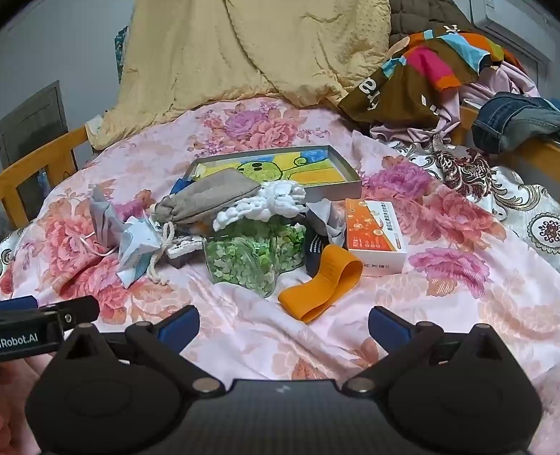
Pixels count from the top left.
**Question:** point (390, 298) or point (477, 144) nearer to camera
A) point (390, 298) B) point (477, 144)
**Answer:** A) point (390, 298)

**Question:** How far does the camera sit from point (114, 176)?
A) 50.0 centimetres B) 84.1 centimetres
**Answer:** A) 50.0 centimetres

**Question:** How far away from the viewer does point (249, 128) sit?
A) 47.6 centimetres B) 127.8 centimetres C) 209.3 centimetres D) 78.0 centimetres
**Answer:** D) 78.0 centimetres

